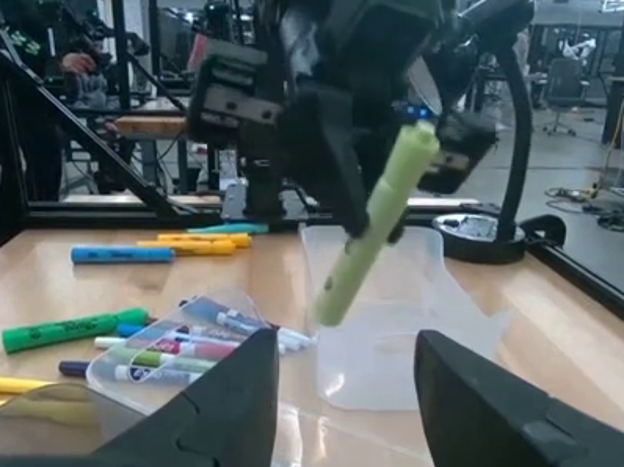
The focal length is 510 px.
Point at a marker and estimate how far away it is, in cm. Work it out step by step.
Location: (372, 229)
Edges: (320, 325), (429, 123)
Span in pixels = √((429 − 320)² + (325 − 123)²) = 230 px
True span ≈ 10.1 cm
Depth = focal length × true span / span in pixels = 510 × 10.1 / 230 = 22.4 cm
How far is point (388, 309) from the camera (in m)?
0.523
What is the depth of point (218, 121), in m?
0.279
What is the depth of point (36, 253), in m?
0.666
